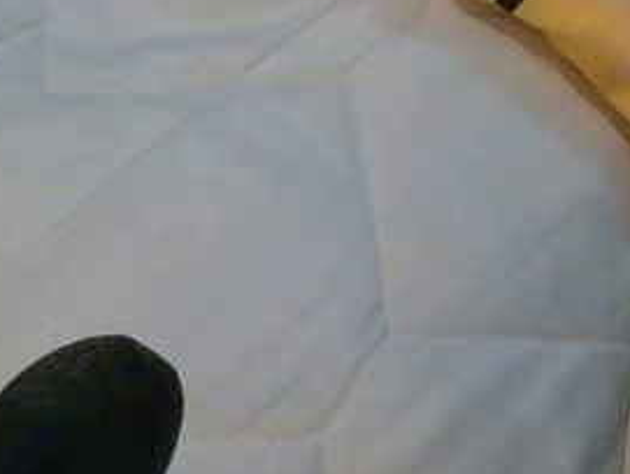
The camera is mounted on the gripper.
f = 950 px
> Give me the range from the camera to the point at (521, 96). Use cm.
29.7
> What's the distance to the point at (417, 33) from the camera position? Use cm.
30.3
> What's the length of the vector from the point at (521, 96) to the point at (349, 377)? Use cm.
10.5
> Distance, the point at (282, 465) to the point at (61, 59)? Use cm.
14.4
